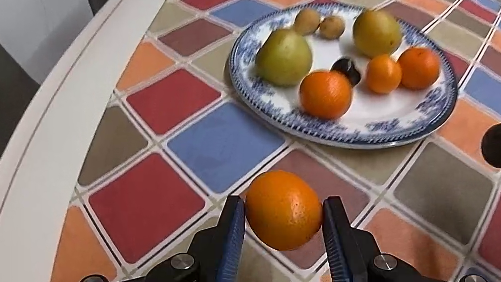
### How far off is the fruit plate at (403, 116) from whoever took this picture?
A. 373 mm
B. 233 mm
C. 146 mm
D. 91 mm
B.

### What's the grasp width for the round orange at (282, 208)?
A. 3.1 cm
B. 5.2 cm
A.

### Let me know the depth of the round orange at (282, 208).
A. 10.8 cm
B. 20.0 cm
A.

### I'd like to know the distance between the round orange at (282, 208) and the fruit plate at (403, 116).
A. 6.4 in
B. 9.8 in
A.

